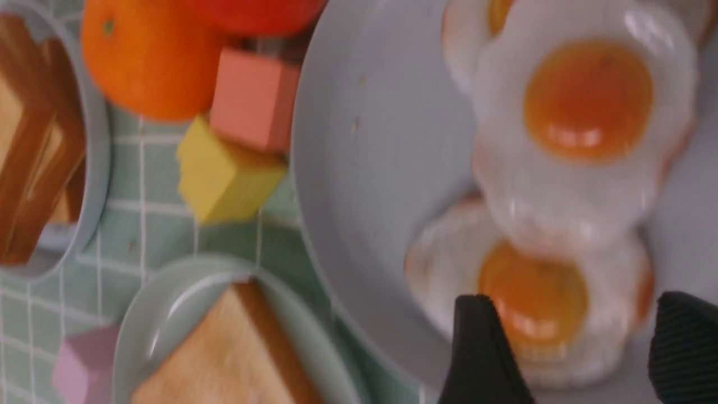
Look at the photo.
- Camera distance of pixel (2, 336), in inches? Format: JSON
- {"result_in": 17.2}
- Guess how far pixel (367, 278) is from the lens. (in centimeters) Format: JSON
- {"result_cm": 22.8}
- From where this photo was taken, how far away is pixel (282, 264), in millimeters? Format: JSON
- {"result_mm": 265}
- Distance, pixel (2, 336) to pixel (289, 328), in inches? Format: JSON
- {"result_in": 13.1}
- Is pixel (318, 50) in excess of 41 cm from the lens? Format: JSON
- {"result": false}
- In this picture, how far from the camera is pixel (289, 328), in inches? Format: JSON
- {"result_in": 10.2}
